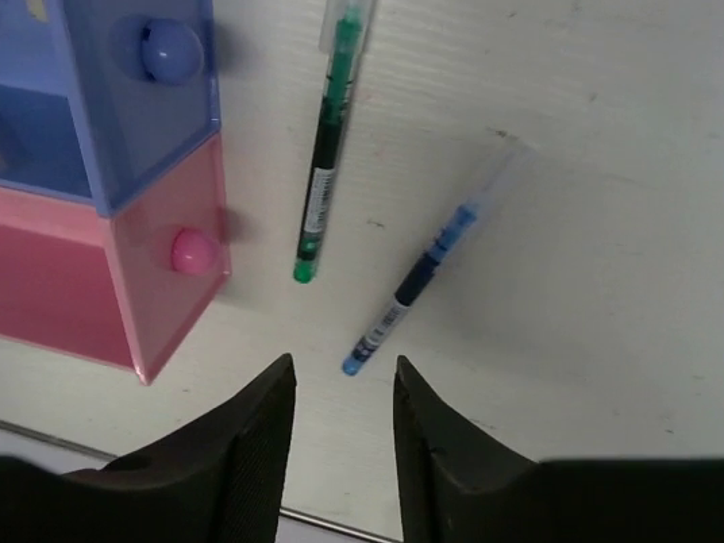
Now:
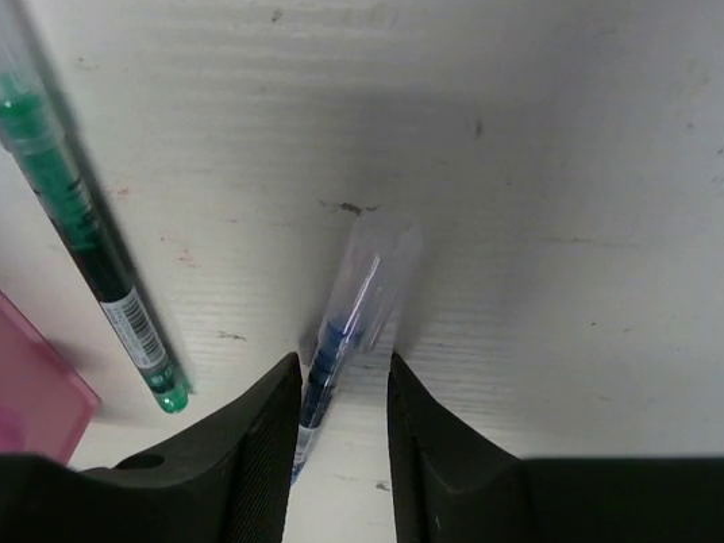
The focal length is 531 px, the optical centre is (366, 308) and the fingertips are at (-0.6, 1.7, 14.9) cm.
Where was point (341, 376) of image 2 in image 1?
[438, 268]
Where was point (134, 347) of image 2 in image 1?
[314, 211]
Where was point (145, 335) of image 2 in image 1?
[325, 204]
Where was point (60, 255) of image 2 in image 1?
[292, 135]
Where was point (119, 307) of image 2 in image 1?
[326, 174]
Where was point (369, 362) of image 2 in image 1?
[463, 258]
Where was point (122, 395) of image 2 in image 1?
[253, 271]
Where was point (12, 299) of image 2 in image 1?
[226, 168]
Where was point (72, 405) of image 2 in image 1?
[209, 276]
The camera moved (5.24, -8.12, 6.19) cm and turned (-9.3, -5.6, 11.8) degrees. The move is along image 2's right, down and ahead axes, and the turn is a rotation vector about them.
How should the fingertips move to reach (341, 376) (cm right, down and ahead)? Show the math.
In image 1: (438, 268)
Lens distortion: small
With the camera's turn undone = (438, 268) rotated by (9.3, 5.6, -11.8) degrees = (475, 158)
Shift in y = 158 - 376 = -218 px
Pixels from centre = 158 - 308 = -150 px
Depth = (focal length × move down - pixels from centre × move ahead) / shift = (531 × (-8.12) - (-150) × 6.19) / (-218) = (-4311.72 - (-928.5)) / (-218) = -3383.22 / (-218) = 15.5 cm
Right of the camera = (x - centre x) × depth / focal length = (341 - 366) × 15.5 / 531 = -0.7 cm
Down from the camera = (y - centre y) × depth / focal length = (376 - 308) × 15.5 / 531 = 2.0 cm
From the fingertips = (right, down, depth) - fingertips = (-0.7, 2.0, 15.5) - (-0.6, 1.7, 14.9) = (-0.1, 0.3, 0.6) cm
Between the fingers? yes
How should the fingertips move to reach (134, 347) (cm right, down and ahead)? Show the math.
In image 1: (314, 211)
Lens distortion: small
With the camera's turn undone = (314, 211) rotated by (9.3, 5.6, -11.8) degrees = (336, 128)
Shift in y = 128 - 347 = -219 px
Pixels from centre = 128 - 308 = -180 px
Depth = (focal length × move down - pixels from centre × move ahead) / shift = (531 × (-8.12) - (-180) × 6.19) / (-219) = (-4311.72 - (-1114.2)) / (-219) = -3197.52 / (-219) = 14.6 cm
Right of the camera = (x - centre x) × depth / focal length = (134 - 366) × 14.6 / 531 = -6.4 cm
Down from the camera = (y - centre y) × depth / focal length = (347 - 308) × 14.6 / 531 = 1.1 cm
From the fingertips = (right, down, depth) - fingertips = (-6.4, 1.1, 14.6) - (-0.6, 1.7, 14.9) = (-5.8, -0.6, -0.3) cm
Between the fingers? no
